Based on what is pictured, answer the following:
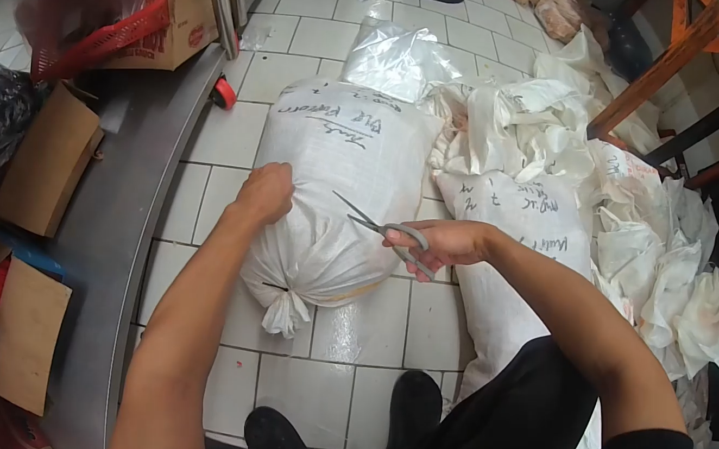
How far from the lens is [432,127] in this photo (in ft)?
2.49

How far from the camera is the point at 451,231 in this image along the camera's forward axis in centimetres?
40.2

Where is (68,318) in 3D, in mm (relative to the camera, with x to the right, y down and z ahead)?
(-564, 173, 445)

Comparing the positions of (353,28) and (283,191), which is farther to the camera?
(353,28)

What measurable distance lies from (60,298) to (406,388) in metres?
0.69

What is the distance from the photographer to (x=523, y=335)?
56.9 cm

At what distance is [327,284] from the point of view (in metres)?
0.56

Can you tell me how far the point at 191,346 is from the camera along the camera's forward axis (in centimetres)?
25.4

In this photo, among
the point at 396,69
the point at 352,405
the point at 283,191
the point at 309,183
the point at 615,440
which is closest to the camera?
the point at 615,440

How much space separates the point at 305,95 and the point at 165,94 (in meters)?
0.32

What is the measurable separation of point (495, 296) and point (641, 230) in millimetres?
513

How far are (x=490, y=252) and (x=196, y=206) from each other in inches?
25.37

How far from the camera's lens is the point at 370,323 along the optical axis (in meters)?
0.71

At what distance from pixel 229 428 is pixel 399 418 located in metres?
0.37

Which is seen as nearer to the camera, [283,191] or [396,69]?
[283,191]

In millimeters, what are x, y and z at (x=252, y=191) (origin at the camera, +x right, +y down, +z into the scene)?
(-143, -46, 431)

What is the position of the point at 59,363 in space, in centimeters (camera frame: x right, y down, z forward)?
(-60.3, 27.0, 42.1)

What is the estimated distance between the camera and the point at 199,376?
25.9cm

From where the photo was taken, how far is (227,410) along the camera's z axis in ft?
1.99

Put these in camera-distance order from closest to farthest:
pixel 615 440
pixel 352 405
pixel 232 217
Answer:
1. pixel 615 440
2. pixel 232 217
3. pixel 352 405

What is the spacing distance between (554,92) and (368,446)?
1.03 metres

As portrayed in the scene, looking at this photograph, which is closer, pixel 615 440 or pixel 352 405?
pixel 615 440

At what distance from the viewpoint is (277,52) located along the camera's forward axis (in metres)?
0.91
